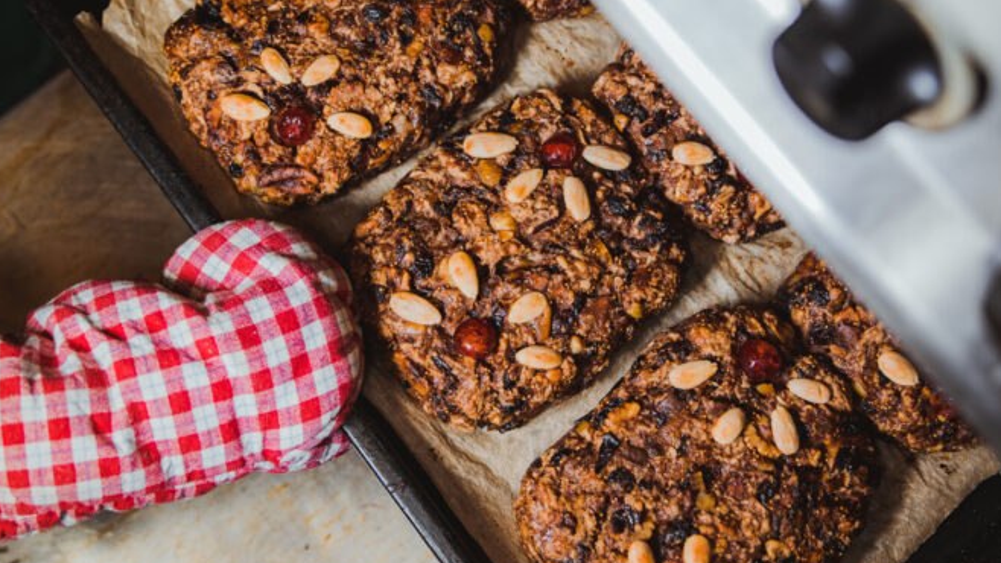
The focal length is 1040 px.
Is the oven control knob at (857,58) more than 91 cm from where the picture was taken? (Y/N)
N
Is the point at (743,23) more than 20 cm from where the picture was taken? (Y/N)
Y
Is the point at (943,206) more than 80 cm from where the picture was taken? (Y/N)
N
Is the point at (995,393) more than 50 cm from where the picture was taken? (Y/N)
N
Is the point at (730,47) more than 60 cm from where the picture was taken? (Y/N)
N
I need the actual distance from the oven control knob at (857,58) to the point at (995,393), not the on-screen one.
13.1 cm
